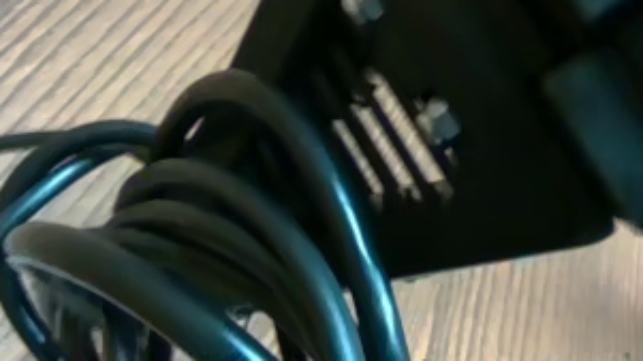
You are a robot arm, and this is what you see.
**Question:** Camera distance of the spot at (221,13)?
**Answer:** 43.6 cm.

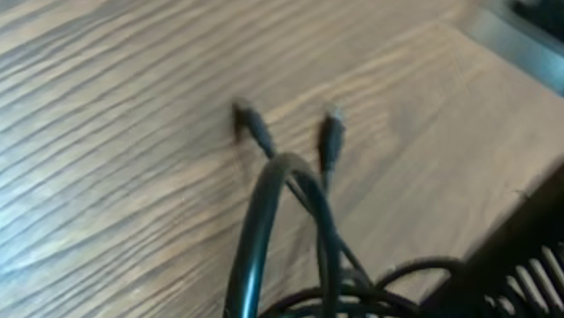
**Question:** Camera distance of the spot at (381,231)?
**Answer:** 38.8 cm.

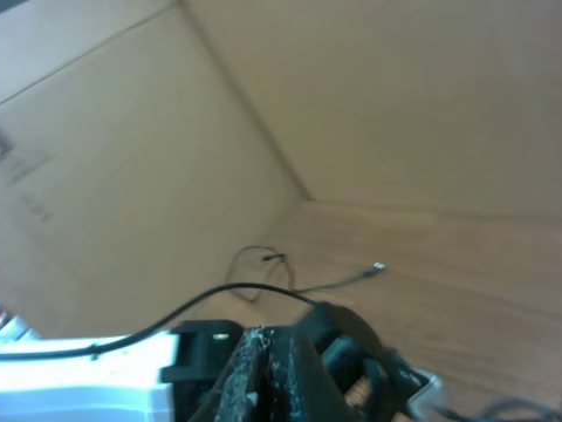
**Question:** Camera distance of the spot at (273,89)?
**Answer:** 93.3 cm.

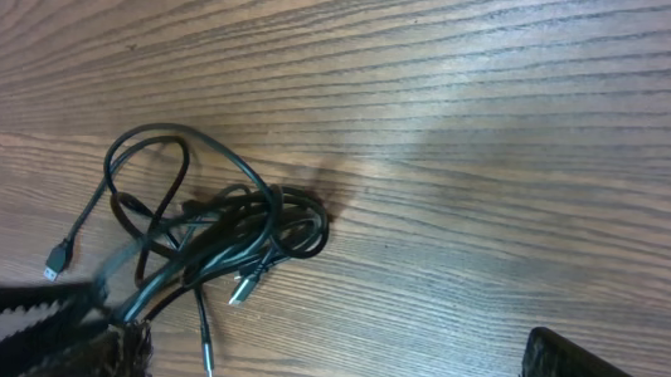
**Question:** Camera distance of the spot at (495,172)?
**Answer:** 23.7 cm.

